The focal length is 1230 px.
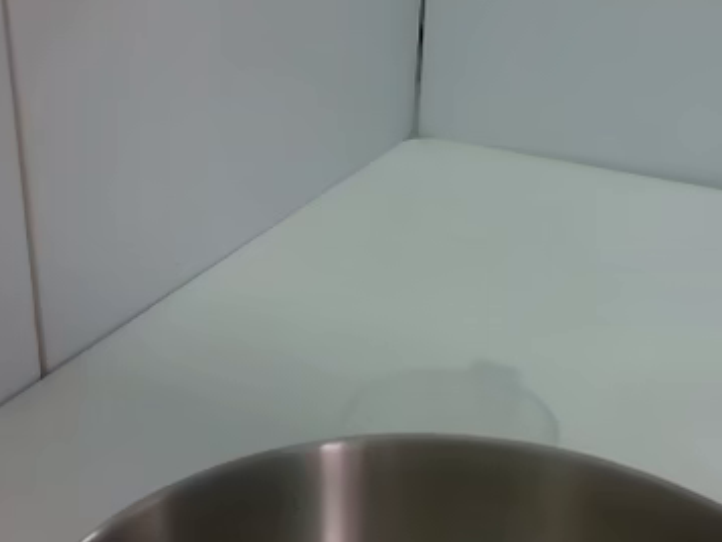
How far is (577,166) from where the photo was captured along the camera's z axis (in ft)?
2.74

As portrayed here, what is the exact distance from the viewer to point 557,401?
1.835 feet

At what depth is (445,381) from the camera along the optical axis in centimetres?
57.4

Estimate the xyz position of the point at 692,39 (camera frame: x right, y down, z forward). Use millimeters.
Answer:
(202, -141, 773)

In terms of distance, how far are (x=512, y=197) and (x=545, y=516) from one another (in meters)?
0.43

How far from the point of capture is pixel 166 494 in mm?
336

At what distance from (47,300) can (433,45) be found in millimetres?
389

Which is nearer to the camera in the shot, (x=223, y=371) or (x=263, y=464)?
(x=263, y=464)

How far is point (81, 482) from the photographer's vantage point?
49.3 cm

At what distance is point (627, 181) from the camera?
2.668 ft

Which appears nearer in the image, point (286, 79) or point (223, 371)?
point (223, 371)

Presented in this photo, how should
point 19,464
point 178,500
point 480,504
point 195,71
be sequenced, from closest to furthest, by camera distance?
point 178,500 → point 480,504 → point 19,464 → point 195,71

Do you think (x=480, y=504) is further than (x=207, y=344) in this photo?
No

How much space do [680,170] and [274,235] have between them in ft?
0.90

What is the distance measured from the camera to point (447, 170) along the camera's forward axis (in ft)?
2.69

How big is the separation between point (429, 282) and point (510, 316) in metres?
0.06

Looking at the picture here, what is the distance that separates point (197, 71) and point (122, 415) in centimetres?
18.5

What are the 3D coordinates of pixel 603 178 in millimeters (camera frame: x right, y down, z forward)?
(158, -60, 816)

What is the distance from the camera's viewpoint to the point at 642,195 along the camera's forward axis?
2.596 ft

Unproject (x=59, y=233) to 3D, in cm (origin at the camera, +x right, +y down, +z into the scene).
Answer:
(-13.6, -1.7, 55.3)

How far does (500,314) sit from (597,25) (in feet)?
0.82

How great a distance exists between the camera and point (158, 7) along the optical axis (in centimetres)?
58.1

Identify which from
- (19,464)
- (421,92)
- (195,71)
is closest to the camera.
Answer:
(19,464)
